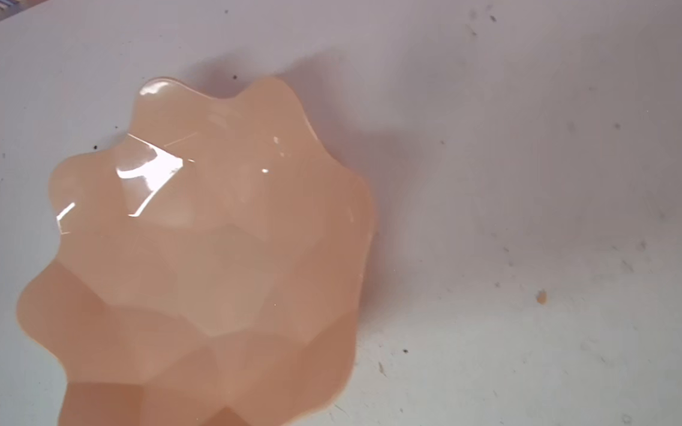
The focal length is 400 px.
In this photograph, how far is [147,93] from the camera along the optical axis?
289 millimetres

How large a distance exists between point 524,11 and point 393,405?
0.28m

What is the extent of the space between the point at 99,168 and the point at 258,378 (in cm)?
18.9

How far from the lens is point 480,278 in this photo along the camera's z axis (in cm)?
27.2

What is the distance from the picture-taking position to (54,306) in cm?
27.2

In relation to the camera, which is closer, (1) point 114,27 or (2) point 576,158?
(2) point 576,158

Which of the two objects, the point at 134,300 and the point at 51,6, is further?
the point at 51,6

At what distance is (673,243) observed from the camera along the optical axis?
0.26 metres

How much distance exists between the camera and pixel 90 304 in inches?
11.27

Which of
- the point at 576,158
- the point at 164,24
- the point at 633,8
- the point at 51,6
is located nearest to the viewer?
the point at 576,158

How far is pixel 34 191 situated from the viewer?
377 millimetres

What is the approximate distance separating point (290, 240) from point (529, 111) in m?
0.19

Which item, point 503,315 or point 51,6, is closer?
point 503,315

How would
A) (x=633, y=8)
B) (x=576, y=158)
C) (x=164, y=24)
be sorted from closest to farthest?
1. (x=576, y=158)
2. (x=633, y=8)
3. (x=164, y=24)

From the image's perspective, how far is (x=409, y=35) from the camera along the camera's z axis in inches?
13.32

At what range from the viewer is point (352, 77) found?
338mm

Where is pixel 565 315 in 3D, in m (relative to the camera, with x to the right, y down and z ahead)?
(0.138, 0.061, 0.256)

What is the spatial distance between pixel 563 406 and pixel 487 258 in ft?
0.31

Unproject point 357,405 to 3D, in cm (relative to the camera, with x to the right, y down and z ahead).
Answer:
(1.0, 12.3, 26.2)

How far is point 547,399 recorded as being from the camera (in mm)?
244

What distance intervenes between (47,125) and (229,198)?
23.8 cm

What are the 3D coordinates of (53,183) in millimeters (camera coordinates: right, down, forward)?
(-212, -19, 286)

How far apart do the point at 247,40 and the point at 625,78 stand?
28.8 cm
